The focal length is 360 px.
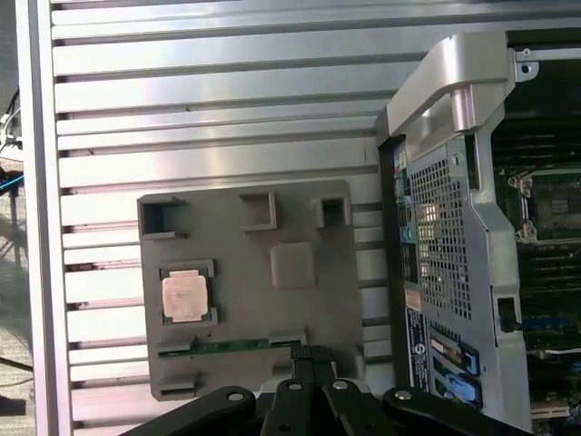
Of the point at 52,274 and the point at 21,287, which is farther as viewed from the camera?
the point at 21,287

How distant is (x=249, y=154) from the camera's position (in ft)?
1.229

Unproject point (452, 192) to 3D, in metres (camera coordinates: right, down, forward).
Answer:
(0.112, -0.021, 0.245)

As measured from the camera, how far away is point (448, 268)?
0.855ft

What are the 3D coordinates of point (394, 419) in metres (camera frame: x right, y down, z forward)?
(0.031, 0.057, 0.104)

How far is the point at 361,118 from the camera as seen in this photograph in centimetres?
37.9

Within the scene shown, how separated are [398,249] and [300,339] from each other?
130 mm

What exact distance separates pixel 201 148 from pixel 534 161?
0.343 m

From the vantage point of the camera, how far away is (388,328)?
0.371 meters

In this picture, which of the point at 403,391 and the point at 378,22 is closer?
the point at 403,391

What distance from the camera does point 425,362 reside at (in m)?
0.352

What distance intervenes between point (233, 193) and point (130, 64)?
178 mm

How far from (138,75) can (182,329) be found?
0.267 meters

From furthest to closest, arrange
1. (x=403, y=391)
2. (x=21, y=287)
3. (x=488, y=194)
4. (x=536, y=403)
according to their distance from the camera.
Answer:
(x=21, y=287)
(x=536, y=403)
(x=488, y=194)
(x=403, y=391)

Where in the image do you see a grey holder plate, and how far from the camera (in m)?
(245, 309), 0.362 m

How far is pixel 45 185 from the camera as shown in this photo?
37.2 cm

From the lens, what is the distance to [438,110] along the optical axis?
253 mm

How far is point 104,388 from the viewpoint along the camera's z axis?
0.362m

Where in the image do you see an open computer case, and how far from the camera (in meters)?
(446, 228), 0.259 meters
